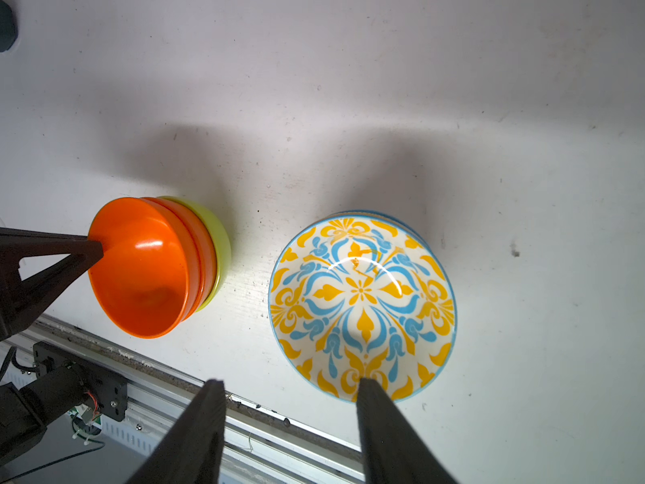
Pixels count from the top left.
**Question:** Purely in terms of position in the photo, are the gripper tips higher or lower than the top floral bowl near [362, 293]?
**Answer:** lower

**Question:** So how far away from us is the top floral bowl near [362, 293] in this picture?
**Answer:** 21.9 cm

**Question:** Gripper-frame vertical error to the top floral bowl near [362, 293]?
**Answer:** down by 4.6 cm

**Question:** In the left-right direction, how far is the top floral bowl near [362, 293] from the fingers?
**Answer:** right by 5.8 cm

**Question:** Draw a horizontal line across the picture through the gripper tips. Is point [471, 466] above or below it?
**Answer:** below

